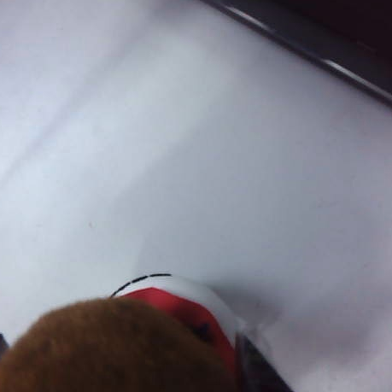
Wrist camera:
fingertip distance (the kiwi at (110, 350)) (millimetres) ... 23
